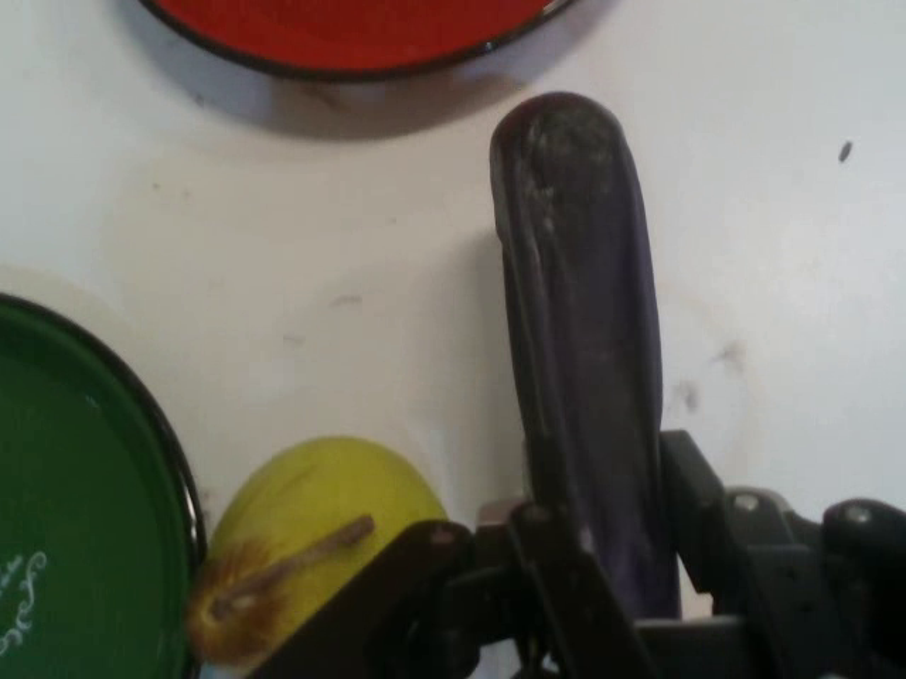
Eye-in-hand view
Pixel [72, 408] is 1.6 centimeters above the table.
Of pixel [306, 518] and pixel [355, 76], pixel [306, 518] is higher.
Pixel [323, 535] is 8.0 centimeters above the table.
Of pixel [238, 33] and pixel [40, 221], pixel [238, 33] is higher.
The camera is 30.4 centimeters above the table.
